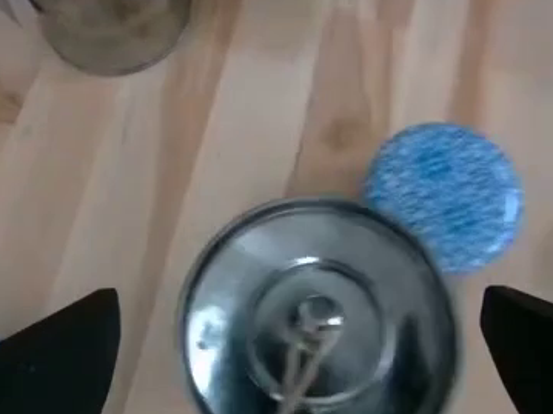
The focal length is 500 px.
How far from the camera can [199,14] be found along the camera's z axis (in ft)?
0.859

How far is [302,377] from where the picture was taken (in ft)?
0.421

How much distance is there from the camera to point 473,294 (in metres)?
0.221

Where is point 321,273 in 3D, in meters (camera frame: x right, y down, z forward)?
(0.012, 0.018, 0.136)

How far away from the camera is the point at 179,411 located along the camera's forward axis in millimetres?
202

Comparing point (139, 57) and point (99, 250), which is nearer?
point (99, 250)

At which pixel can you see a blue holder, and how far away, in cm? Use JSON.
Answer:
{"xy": [441, 186], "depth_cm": 19.2}

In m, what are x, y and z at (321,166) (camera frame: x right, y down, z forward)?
(0.021, -0.019, 0.238)

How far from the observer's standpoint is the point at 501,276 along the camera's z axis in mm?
224

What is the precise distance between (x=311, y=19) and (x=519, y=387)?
0.215 m

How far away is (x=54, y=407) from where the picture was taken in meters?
0.076

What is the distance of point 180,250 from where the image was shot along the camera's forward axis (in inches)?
8.79

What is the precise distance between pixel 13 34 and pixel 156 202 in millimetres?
119

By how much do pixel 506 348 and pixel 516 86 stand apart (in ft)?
0.631

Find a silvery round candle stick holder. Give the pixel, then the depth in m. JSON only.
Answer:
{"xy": [319, 359], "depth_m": 0.129}

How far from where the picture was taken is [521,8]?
269 millimetres

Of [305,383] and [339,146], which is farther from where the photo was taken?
[339,146]

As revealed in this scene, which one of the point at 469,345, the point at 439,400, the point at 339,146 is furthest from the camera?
the point at 339,146
